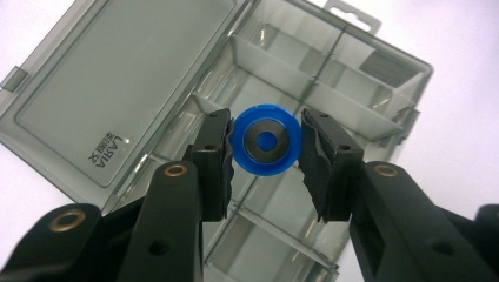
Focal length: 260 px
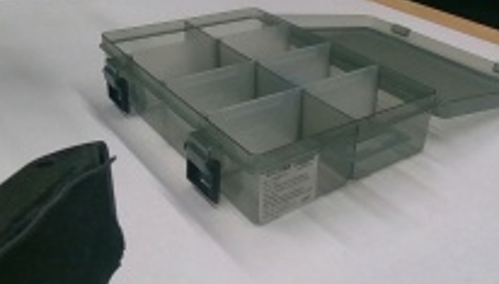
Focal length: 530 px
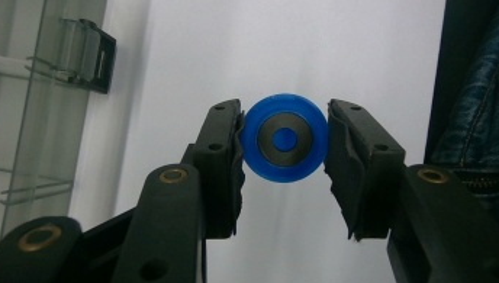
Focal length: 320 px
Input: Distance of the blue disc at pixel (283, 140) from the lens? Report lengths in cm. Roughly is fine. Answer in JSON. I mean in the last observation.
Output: {"estimate_cm": 9}
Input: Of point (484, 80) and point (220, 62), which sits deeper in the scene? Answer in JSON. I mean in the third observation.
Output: {"estimate": "point (484, 80)"}
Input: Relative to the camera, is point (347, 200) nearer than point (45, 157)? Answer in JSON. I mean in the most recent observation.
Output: {"estimate": true}
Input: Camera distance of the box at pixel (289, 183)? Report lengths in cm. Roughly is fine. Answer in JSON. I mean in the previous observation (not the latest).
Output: {"estimate_cm": 26}
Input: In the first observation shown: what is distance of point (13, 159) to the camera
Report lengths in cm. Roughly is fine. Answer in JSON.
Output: {"estimate_cm": 20}
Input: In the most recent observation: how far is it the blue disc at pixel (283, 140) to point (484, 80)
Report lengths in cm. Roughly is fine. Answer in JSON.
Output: {"estimate_cm": 17}
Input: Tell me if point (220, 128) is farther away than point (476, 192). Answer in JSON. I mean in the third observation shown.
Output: {"estimate": false}
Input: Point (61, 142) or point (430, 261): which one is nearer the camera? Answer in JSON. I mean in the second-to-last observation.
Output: {"estimate": "point (430, 261)"}
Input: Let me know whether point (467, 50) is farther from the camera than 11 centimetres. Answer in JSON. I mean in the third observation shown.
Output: {"estimate": true}
